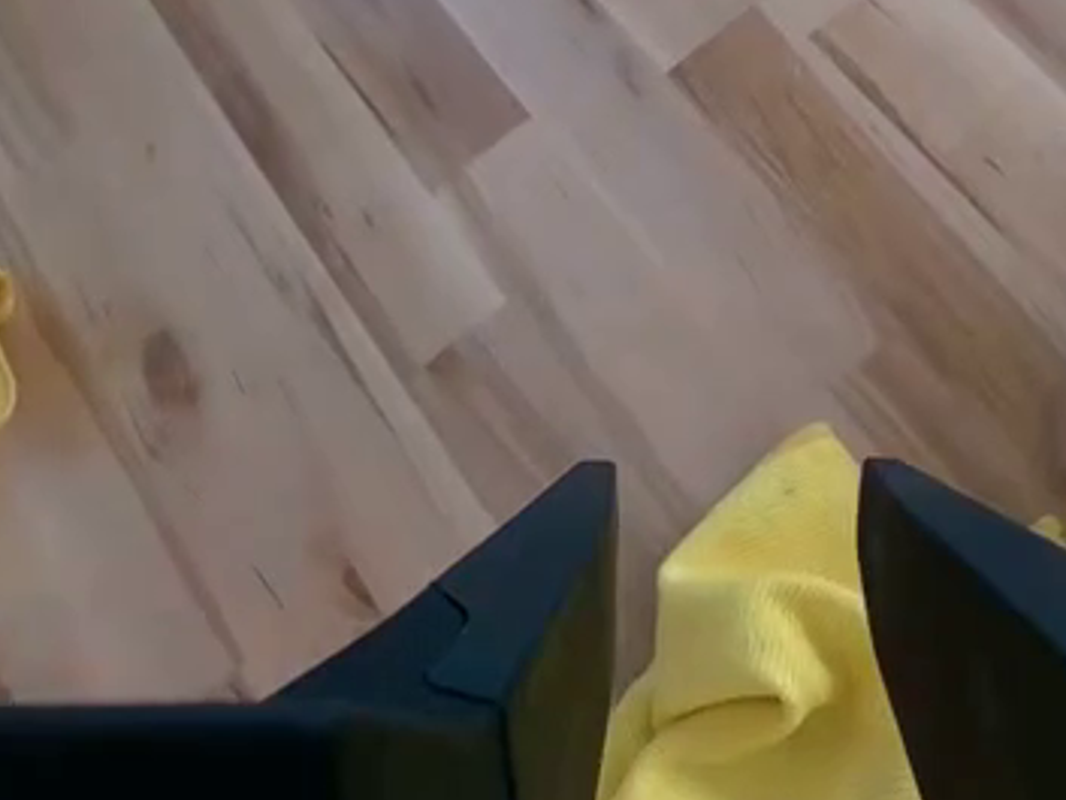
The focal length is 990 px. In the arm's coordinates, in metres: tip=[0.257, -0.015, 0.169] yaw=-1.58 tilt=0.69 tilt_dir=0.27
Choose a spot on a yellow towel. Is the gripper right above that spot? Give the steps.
Yellow towel: pixel (789, 499)
Going straight down, the gripper lands at: (828, 575)
Gap right in the image ≈ -0.011 m
Gap up in the image ≈ 0.022 m
Image right, in the arm's axes = (cos(yaw), sin(yaw)) = (cos(-1.58), sin(-1.58)) = (-0.009, -1.000)
Image up, in the arm's axes = (-sin(yaw), cos(yaw)) = (1.000, -0.009)
Move = gap right × image right + gap up × image up = -0.011 × (-0.009, -1.000) + 0.022 × (1.000, -0.009) = (0.022, 0.011) m
New position = tip + move = (0.257, -0.015) + (0.022, 0.011) = (0.279, -0.004) m
Length of the move = √(0.022² + 0.011²) = 0.025 m
Lined up (within 0.02 m)? 0.025 ≥ 0.02, so no
